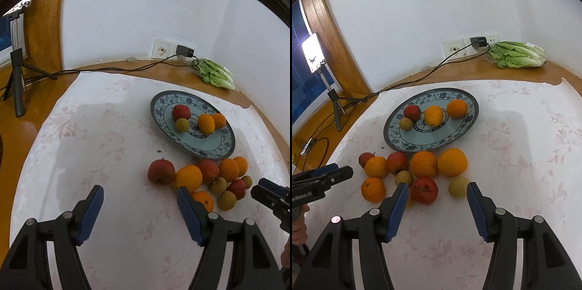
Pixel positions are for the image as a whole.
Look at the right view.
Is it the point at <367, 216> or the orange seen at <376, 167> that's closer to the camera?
It's the point at <367, 216>.
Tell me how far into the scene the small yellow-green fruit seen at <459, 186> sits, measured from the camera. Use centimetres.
About 13.9 cm.
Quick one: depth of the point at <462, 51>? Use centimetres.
About 45.9 cm.
